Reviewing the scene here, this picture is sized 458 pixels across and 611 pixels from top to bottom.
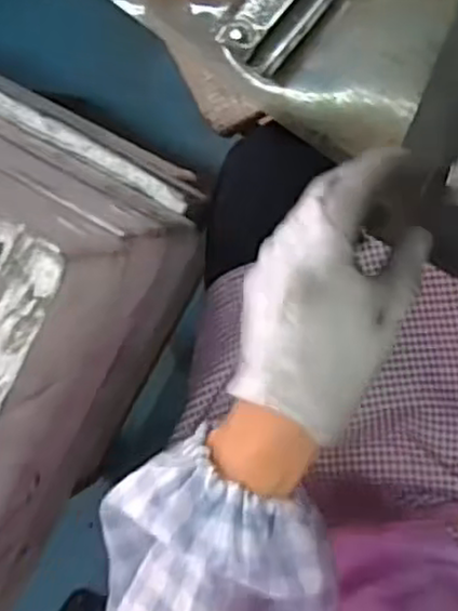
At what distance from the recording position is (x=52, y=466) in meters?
0.541

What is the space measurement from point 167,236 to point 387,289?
8.31 inches

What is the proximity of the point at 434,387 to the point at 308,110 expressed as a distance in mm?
213

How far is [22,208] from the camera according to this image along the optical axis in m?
0.389

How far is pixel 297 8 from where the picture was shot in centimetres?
39.6

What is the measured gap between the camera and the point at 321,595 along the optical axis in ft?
1.137

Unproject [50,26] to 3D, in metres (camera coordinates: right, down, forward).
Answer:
(-0.323, -0.506, 1.354)

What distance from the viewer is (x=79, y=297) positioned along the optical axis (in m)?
0.389

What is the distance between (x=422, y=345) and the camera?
525 millimetres

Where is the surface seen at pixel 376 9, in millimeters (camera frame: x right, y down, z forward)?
(87, -175, 422)

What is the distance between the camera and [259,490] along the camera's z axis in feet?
1.136

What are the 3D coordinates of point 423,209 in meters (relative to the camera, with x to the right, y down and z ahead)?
(0.114, -0.056, 0.429)

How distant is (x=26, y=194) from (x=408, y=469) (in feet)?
1.013

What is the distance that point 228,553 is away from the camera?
1.092 feet

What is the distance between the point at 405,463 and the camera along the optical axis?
0.529m
